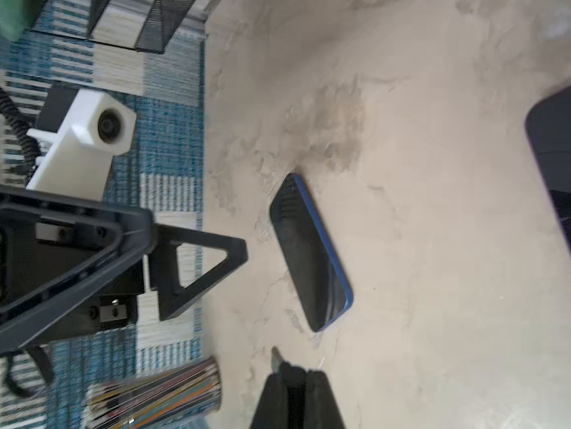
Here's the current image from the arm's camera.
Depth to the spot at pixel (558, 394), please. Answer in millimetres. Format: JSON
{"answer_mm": 168}
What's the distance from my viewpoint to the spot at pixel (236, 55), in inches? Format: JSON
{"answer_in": 20.2}
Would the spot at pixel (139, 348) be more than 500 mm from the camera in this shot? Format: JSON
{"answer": true}
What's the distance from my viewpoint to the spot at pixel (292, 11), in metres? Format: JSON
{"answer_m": 0.379}
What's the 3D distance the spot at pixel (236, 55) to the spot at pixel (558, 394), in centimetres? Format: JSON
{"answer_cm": 51.7}
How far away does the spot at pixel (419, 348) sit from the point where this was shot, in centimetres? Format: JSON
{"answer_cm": 23.8}
